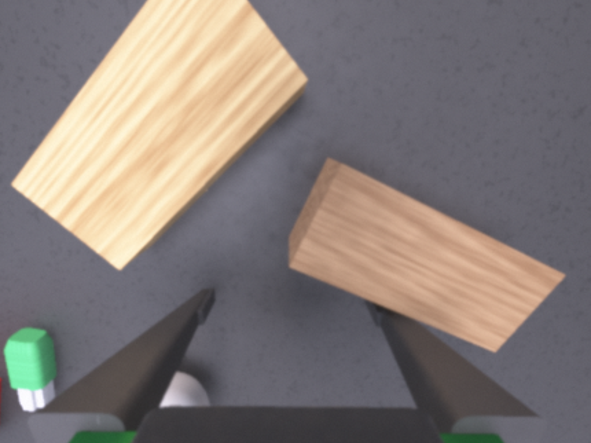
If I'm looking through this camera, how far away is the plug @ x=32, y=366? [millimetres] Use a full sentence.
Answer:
The range from the camera to the plug @ x=32, y=366 is 119mm.
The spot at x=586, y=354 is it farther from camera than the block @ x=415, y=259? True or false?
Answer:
true
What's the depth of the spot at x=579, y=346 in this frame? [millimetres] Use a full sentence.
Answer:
The camera is separated from the spot at x=579, y=346 by 138mm.
